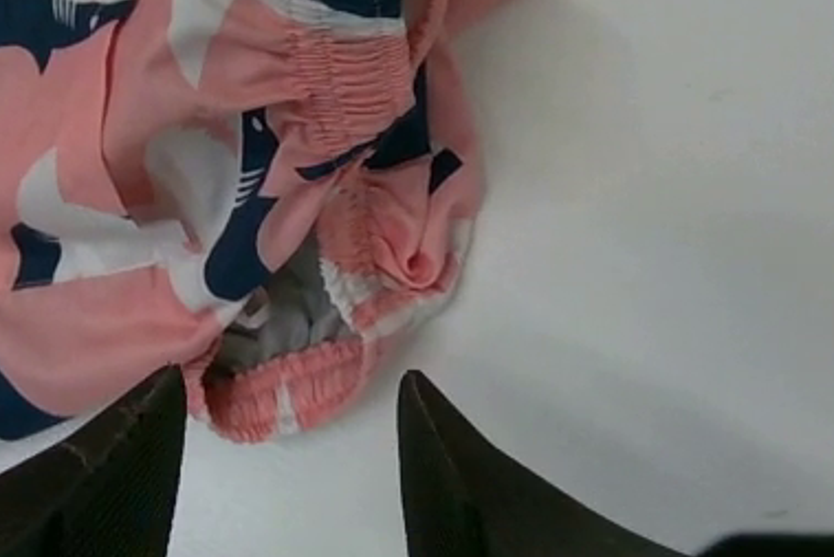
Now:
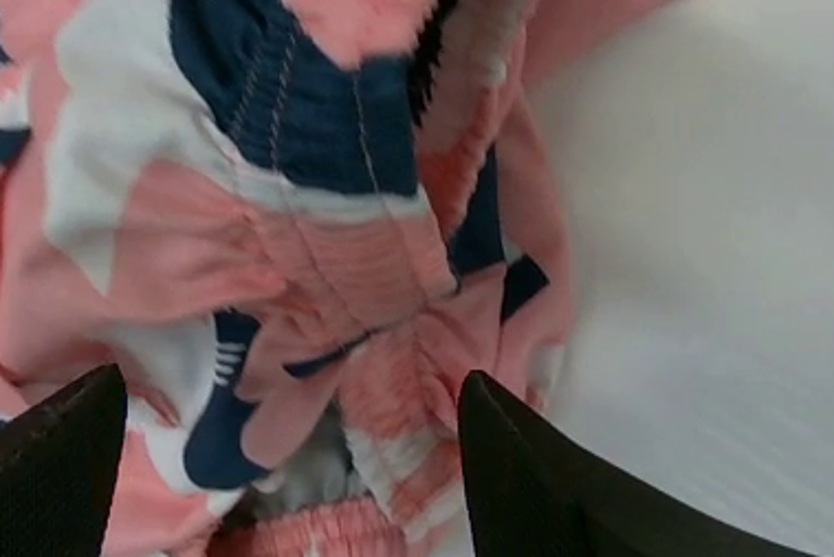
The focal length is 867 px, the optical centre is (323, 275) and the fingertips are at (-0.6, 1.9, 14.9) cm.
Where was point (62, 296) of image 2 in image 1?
[169, 87]
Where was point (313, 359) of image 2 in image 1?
[315, 165]
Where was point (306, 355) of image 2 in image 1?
[311, 162]
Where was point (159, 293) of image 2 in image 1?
[229, 92]
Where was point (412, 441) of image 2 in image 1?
[364, 281]
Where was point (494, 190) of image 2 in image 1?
[424, 99]
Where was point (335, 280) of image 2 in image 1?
[340, 93]
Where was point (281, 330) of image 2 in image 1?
[296, 140]
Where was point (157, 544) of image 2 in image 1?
[171, 354]
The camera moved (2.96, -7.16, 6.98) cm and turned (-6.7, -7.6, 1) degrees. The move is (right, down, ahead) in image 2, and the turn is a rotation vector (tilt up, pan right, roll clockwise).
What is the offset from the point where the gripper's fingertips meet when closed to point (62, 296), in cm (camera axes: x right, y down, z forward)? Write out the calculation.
In image 1: (169, 87)
Lens distortion: small
Without the rotation = (169, 87) rotated by (6.7, 7.6, -1) degrees = (278, -17)
Parallax in y = -17 - 296 = -313 px
Pixels from centre = -17 - 275 = -292 px
Depth = (focal length · move down - pixels from centre · move ahead) / parallax = (867 · (-7.16) - (-292) · 6.98) / (-313) = (-6207.72 - (-2038.16)) / (-313) = -4169.56 / (-313) = 13.3 cm
Right of the camera = (x - centre x) · depth / focal length = (62 - 323) · 13.3 / 867 = -4.0 cm
Down from the camera = (y - centre y) · depth / focal length = (296 - 275) · 13.3 / 867 = 0.3 cm
From the fingertips = (right, down, depth) - fingertips = (-4.0, 0.3, 13.3) - (-0.6, 1.9, 14.9) = (-3.4, -1.6, -1.6) cm
Between the fingers? no
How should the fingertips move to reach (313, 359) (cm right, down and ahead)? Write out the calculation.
In image 1: (315, 165)
Lens distortion: small
Without the rotation = (315, 165) rotated by (6.7, 7.6, -1) degrees = (429, 58)
Parallax in y = 58 - 359 = -301 px
Pixels from centre = 58 - 275 = -217 px
Depth = (focal length · move down - pixels from centre · move ahead) / parallax = (867 · (-7.16) - (-217) · 6.98) / (-301) = (-6207.72 - (-1514.66)) / (-301) = -4693.06 / (-301) = 15.6 cm
Right of the camera = (x - centre x) · depth / focal length = (313 - 323) · 15.6 / 867 = -0.2 cm
Down from the camera = (y - centre y) · depth / focal length = (359 - 275) · 15.6 / 867 = 1.5 cm
From the fingertips = (right, down, depth) - fingertips = (-0.2, 1.5, 15.6) - (-0.6, 1.9, 14.9) = (0.4, -0.4, 0.7) cm
Between the fingers? maybe
